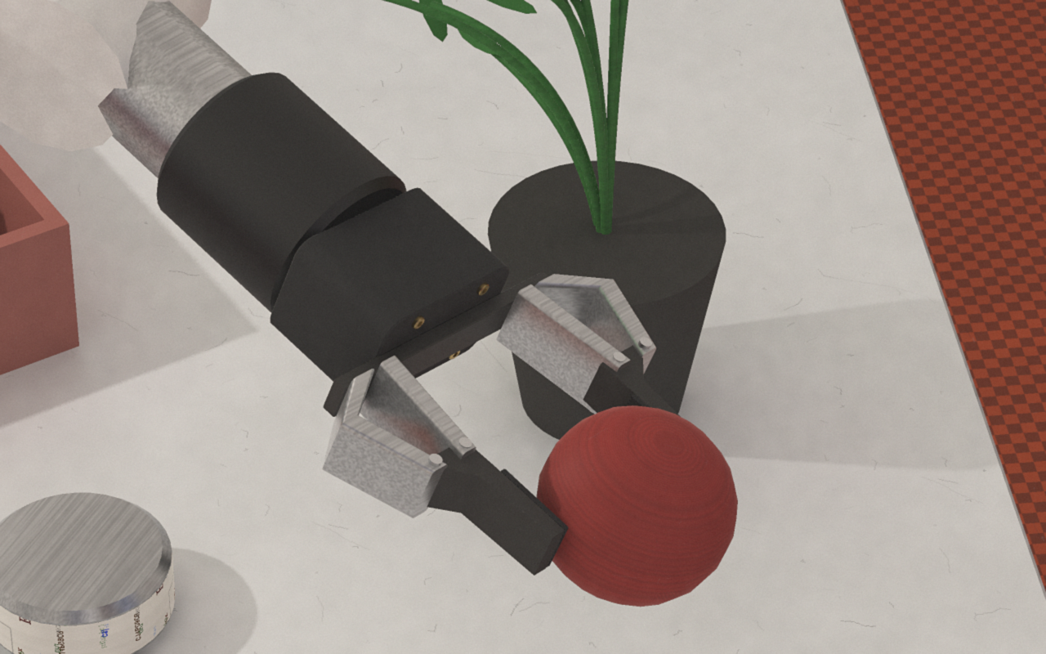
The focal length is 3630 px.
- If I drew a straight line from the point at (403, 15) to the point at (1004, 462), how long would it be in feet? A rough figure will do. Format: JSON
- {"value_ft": 3}
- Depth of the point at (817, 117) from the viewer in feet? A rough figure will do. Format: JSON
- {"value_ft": 6}
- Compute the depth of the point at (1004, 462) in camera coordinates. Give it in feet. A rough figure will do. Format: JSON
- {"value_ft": 9}
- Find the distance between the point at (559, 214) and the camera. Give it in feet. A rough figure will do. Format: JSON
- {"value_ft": 6}
